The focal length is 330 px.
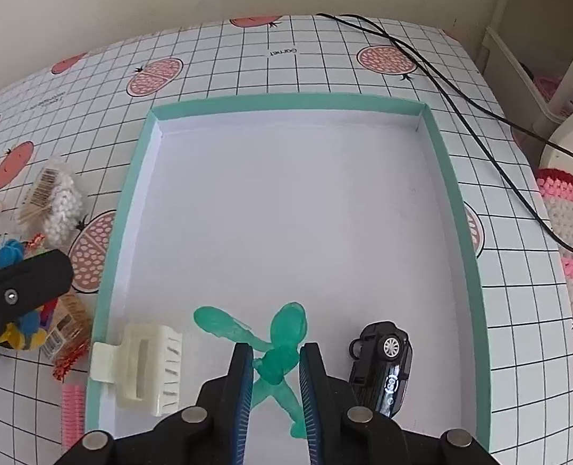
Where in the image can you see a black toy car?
(382, 364)

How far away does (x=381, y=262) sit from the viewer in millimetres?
291

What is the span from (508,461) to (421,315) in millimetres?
177

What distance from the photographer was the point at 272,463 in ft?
0.68

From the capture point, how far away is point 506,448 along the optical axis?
203 millimetres

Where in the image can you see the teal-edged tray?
[452, 190]

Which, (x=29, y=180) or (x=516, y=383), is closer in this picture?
(x=516, y=383)

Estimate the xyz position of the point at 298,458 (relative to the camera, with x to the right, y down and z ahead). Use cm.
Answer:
(1.2, 17.4, 21.1)

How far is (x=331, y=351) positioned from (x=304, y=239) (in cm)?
10.5

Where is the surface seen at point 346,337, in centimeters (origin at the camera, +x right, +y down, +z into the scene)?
(5.0, 8.5, 25.8)

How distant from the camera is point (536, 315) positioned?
10.30 inches

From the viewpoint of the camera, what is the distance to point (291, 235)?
0.30m

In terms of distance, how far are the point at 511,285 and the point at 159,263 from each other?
354 millimetres

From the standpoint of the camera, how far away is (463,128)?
0.38 metres

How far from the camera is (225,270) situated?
0.29 meters

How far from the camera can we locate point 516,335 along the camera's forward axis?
0.26 m

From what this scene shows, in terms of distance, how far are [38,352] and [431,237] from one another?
1.346 ft
